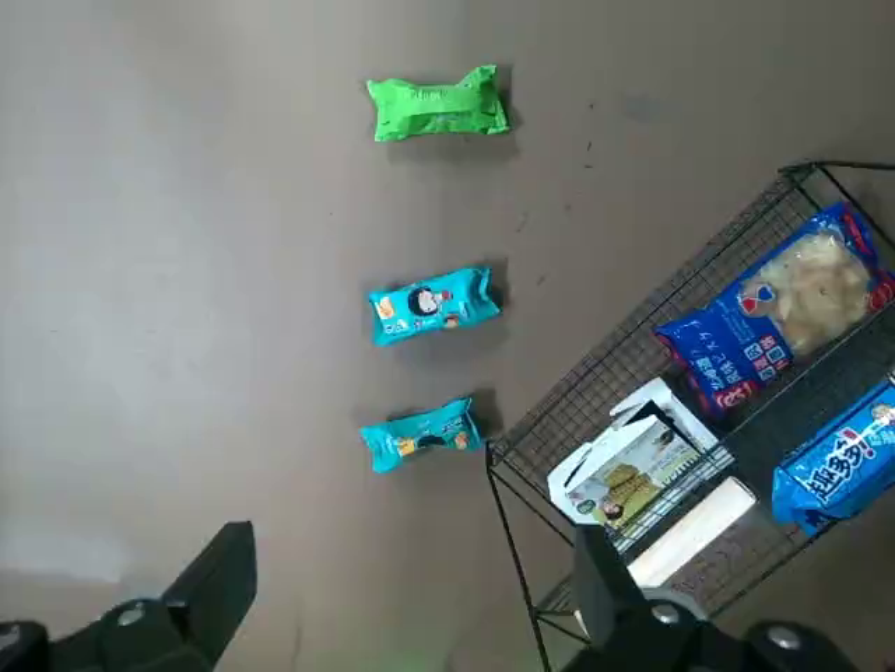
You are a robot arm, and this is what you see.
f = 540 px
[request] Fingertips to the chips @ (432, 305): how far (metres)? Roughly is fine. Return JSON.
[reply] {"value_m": 0.38}
